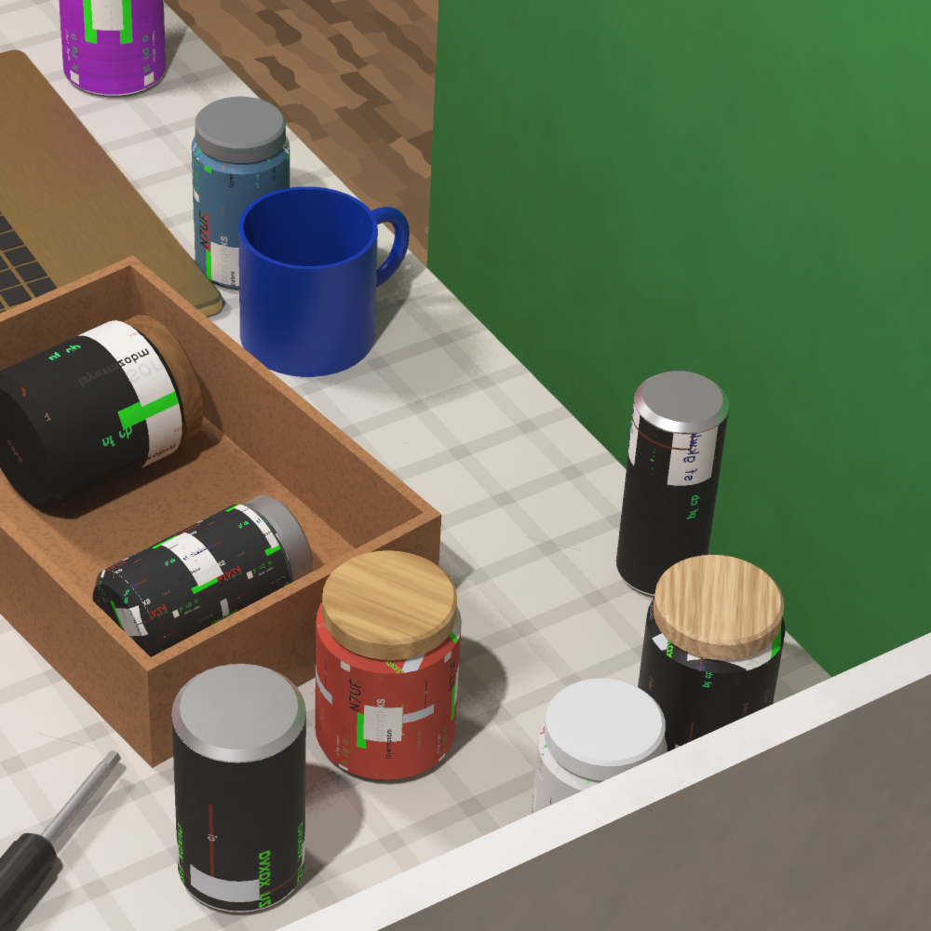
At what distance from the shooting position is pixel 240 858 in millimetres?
1346

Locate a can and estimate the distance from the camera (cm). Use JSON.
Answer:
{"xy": [239, 786], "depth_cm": 131.1}

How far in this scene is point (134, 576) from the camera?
4.815ft

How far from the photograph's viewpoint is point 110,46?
1.899 meters

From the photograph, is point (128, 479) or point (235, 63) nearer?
point (128, 479)

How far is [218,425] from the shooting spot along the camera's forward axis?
1657 millimetres

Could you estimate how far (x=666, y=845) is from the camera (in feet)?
3.737

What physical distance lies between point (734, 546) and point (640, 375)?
16.9cm

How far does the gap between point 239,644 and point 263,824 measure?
0.453 ft

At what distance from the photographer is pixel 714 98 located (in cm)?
207.4

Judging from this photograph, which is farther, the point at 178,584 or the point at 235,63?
the point at 235,63

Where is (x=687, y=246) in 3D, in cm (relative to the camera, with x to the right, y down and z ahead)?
(18.0, -17.8, 217.9)

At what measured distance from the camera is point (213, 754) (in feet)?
4.265

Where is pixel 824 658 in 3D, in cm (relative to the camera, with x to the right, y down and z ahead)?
(29.5, 15.9, 220.7)

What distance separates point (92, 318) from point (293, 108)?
63.32 inches

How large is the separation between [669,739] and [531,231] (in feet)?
3.358

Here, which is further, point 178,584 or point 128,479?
point 128,479

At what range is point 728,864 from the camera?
1178mm
